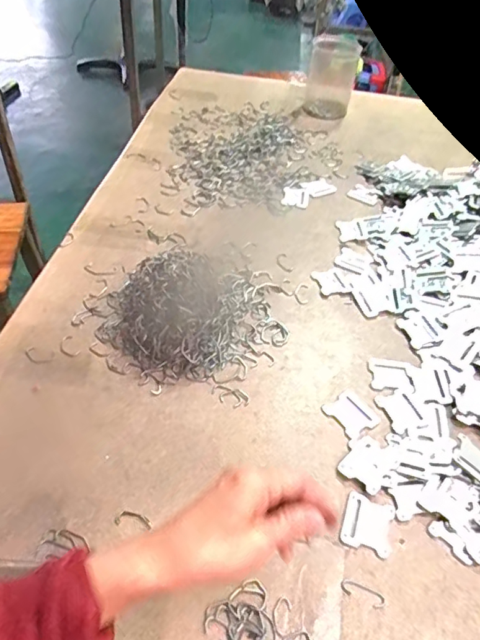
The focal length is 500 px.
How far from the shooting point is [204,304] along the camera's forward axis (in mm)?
568

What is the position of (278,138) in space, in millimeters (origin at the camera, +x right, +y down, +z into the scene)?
(76, -359, 984)

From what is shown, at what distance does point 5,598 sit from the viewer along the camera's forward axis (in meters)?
0.28

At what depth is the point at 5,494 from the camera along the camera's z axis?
0.46 m

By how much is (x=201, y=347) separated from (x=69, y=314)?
0.596ft

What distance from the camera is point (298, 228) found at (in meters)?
0.79

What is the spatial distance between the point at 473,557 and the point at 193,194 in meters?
0.64

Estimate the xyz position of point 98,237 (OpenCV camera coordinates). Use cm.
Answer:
(-20.9, -12.2, 73.7)

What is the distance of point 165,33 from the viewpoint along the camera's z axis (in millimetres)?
2439

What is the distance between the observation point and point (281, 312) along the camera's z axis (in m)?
0.65

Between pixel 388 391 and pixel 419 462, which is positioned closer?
pixel 419 462

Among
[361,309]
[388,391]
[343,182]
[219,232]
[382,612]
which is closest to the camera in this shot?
[382,612]

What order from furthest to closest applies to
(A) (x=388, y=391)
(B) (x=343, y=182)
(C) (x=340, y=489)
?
(B) (x=343, y=182)
(A) (x=388, y=391)
(C) (x=340, y=489)

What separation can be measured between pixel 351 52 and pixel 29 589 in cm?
110.8

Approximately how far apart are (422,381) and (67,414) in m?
0.40

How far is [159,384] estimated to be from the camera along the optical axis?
559 mm

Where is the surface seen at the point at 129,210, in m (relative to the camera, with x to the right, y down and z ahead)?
(-0.175, -0.173, 0.784)

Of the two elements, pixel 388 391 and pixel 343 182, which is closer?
pixel 388 391

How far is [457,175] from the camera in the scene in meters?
0.85

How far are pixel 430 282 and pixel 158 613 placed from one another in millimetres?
521

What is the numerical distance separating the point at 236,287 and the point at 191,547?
0.42 m

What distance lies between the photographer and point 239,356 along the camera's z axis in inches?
23.26

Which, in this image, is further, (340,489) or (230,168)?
(230,168)
